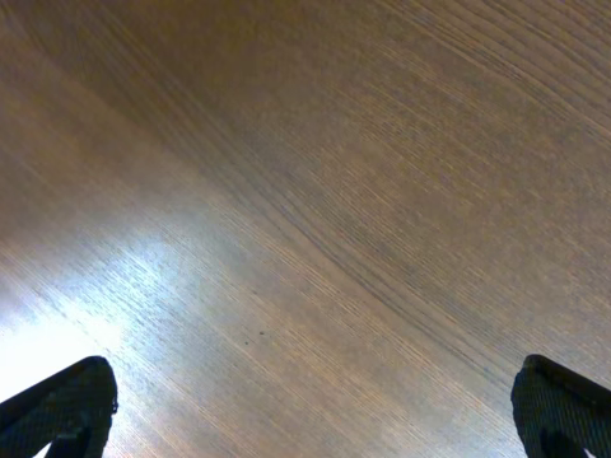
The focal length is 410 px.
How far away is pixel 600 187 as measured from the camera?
0.244 m

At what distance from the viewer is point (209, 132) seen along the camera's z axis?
1.061ft

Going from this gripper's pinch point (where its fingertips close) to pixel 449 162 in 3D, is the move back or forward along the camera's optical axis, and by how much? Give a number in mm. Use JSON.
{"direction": "forward", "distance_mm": 175}

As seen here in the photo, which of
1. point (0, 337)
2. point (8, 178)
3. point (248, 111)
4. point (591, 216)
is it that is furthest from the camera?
point (0, 337)

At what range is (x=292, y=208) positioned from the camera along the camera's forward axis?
1.016 ft

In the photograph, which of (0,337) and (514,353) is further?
(0,337)

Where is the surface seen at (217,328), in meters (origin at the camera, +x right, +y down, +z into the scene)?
(-0.073, 0.083, 0.345)

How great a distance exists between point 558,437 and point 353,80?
0.820 feet

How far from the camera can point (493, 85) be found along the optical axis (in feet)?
0.839

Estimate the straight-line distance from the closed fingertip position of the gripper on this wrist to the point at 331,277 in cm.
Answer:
21.2

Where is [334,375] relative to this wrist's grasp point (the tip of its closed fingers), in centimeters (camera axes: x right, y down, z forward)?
(1.9, 7.9, 22.2)

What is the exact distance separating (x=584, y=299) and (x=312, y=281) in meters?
0.182

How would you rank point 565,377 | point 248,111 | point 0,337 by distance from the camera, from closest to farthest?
point 565,377 → point 248,111 → point 0,337

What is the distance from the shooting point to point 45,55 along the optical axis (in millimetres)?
364

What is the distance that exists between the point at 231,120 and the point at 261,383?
8.31 inches

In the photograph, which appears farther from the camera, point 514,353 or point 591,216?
point 514,353

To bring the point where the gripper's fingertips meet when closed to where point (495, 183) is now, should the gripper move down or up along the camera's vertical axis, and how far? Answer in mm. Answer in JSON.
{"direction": "up", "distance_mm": 63}

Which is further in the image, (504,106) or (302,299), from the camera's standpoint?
(302,299)

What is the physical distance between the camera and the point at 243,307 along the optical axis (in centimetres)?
33.4

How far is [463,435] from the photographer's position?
29.1 cm

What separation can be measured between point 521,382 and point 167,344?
1.073ft

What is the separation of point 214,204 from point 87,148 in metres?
0.131

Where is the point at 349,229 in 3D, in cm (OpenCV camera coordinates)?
(3.2, 0.0, 29.8)

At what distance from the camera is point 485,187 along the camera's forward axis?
26.5 cm

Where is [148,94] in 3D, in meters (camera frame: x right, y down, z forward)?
(-0.126, -0.108, 0.336)

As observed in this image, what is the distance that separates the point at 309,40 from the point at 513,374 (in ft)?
0.888

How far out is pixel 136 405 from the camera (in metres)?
0.384
